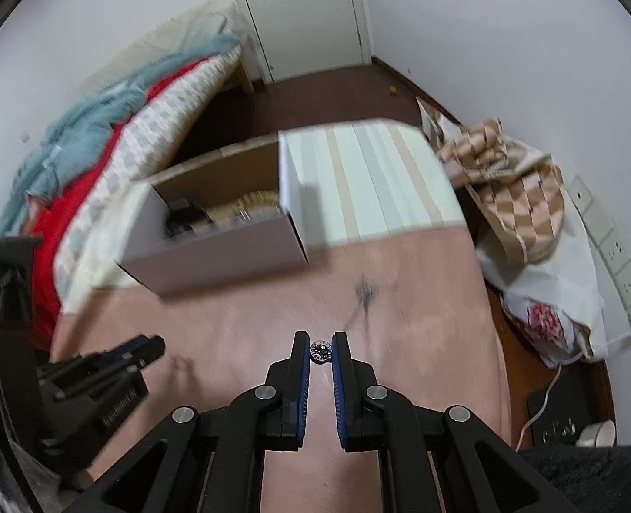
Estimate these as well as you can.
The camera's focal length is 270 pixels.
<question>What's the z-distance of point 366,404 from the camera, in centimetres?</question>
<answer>6.8 cm</answer>
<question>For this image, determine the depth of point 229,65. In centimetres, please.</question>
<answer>122.6 cm</answer>
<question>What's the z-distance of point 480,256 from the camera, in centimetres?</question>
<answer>60.4 cm</answer>
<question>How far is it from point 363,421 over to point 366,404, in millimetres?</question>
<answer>6 mm</answer>
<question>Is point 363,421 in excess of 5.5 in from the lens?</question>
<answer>nope</answer>
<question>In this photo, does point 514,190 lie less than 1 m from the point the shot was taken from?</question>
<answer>yep</answer>
